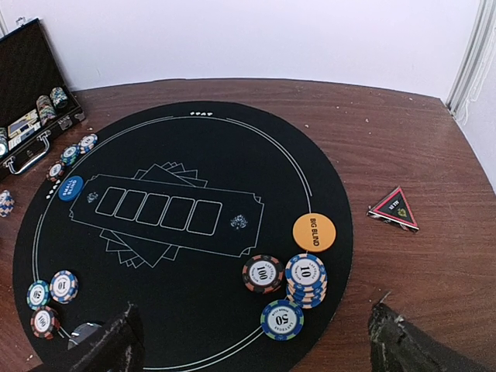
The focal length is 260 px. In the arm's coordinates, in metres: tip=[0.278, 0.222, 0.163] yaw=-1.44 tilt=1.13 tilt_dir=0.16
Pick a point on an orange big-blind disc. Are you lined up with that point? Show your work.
Orange big-blind disc: pixel (314, 232)
Going straight down, the gripper lands at: (266, 352)
Offset right in the image ~ 0.057 m
Offset up in the image ~ 0.126 m
Image right, in the arm's axes = (cos(yaw), sin(yaw)) = (cos(-1.44), sin(-1.44)) = (0.130, -0.991)
Image up, in the arm's axes = (-sin(yaw), cos(yaw)) = (0.991, 0.130)
Move = offset right * image right + offset up * image up = 0.057 * (0.130, -0.991) + 0.126 * (0.991, 0.130) = (0.132, -0.040) m
Target = tip + move = (0.278, 0.222) + (0.132, -0.040) = (0.410, 0.182) m
Distance to move = sqrt(0.132**2 + (-0.040)**2) = 0.138 m
Lined up (within 0.02 m)? 0.138 >= 0.02, so no
